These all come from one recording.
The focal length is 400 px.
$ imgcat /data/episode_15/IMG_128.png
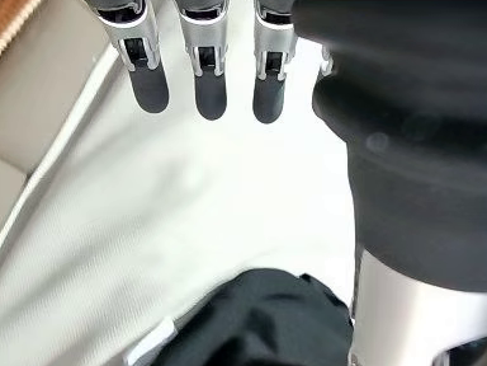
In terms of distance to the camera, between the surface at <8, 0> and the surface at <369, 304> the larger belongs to the surface at <8, 0>.
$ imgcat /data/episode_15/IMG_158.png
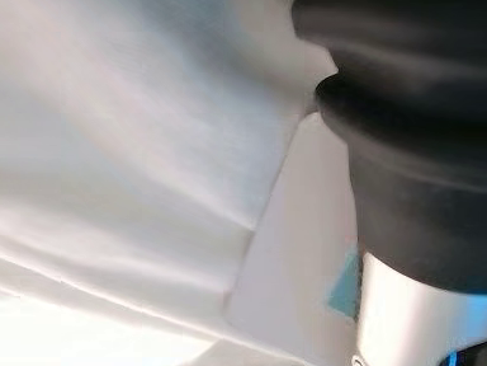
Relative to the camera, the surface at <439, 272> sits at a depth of 64 mm.
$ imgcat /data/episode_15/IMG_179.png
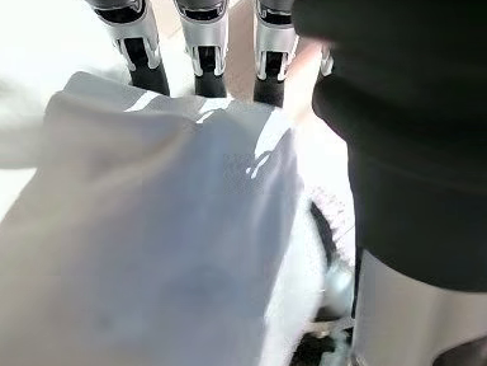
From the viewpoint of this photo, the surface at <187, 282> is 167 mm away.
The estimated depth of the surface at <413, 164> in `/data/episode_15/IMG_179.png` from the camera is 61 mm.
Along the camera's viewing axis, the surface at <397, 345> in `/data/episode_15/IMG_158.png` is 76 mm out.
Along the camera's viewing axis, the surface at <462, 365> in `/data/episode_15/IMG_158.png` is 76 mm out.
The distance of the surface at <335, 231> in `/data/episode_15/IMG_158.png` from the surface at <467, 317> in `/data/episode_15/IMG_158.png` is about 32 mm.
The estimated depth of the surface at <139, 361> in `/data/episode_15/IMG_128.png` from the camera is 322 mm.
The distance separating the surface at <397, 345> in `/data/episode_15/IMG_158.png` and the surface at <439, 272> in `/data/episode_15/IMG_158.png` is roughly 21 mm.
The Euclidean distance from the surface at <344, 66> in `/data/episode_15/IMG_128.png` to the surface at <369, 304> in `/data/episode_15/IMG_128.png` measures 45 mm.
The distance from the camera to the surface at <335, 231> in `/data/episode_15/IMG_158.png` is 93 mm.
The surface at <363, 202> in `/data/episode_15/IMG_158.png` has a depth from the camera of 67 mm.
